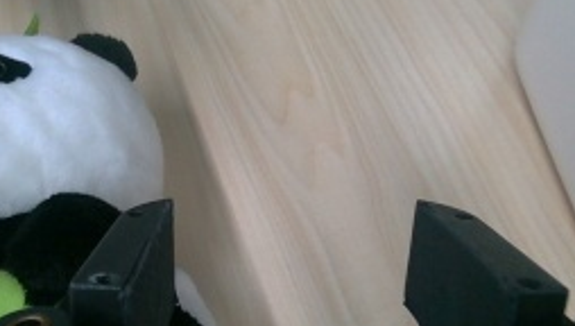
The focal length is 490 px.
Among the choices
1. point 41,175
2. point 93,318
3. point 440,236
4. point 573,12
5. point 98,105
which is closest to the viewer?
point 93,318

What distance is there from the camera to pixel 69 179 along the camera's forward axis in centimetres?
16.7

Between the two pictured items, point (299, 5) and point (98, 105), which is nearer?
point (98, 105)

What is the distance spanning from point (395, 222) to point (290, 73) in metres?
0.105

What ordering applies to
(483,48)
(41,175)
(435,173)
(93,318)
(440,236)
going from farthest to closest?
(483,48)
(435,173)
(41,175)
(440,236)
(93,318)

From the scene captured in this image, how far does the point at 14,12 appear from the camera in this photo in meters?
0.329

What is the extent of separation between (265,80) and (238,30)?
4.2cm

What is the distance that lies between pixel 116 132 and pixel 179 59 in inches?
4.94

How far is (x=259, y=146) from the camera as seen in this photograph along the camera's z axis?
269 mm

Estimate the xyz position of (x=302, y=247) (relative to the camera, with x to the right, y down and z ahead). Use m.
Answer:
(0.007, 0.042, 0.242)

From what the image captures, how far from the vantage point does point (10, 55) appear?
7.52 inches

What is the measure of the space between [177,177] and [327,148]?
82mm

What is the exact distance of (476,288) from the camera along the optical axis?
0.079 metres

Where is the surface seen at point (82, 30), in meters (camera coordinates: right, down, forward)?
(-0.134, -0.086, 0.317)

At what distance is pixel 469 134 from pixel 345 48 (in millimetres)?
85

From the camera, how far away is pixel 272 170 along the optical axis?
0.859 ft

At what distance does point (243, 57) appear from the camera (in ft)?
0.973

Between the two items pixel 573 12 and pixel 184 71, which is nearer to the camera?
pixel 573 12

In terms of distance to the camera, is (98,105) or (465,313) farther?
(98,105)

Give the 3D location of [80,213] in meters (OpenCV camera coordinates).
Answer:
(-0.066, 0.016, 0.152)

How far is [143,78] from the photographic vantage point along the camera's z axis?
0.296m

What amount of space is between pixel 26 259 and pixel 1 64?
90 mm

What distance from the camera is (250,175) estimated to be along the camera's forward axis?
10.29 inches
